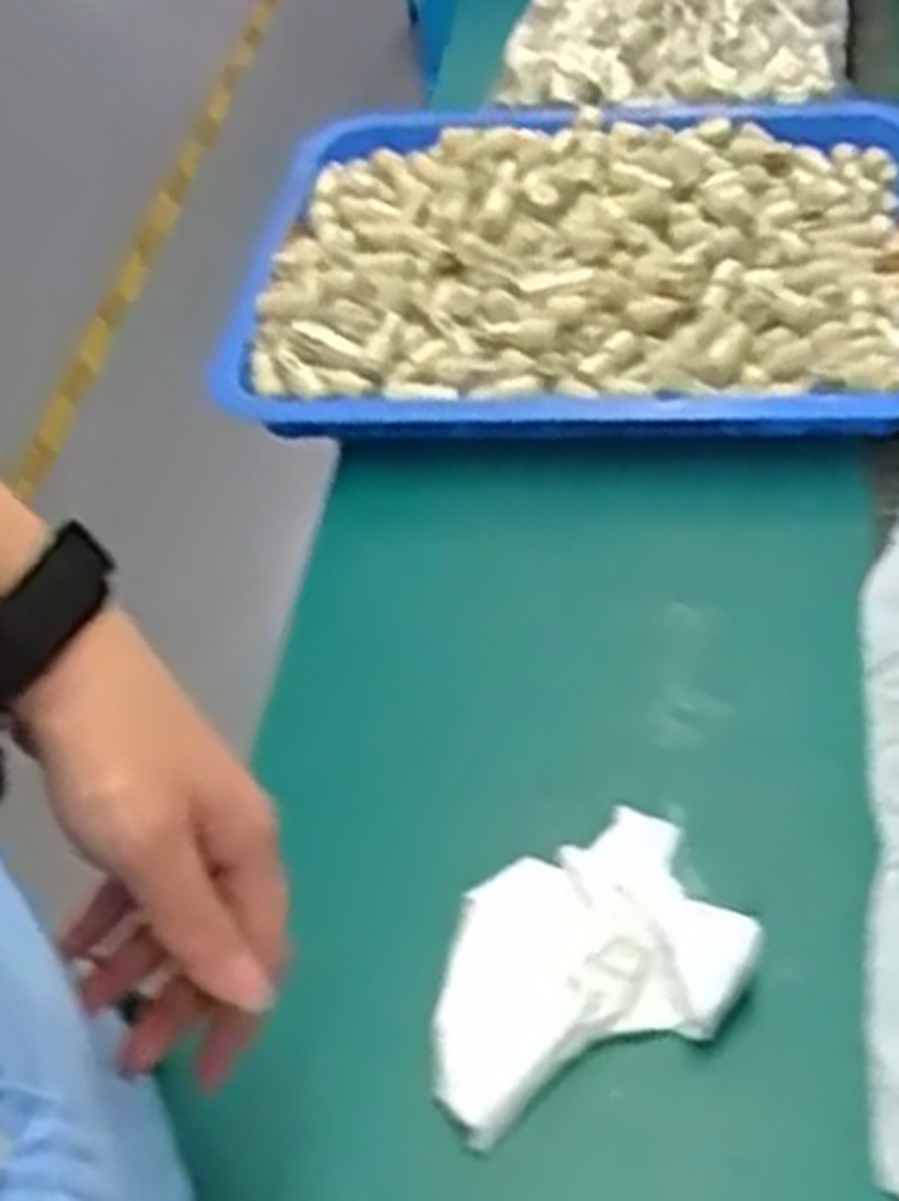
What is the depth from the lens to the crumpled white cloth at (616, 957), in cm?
65.2
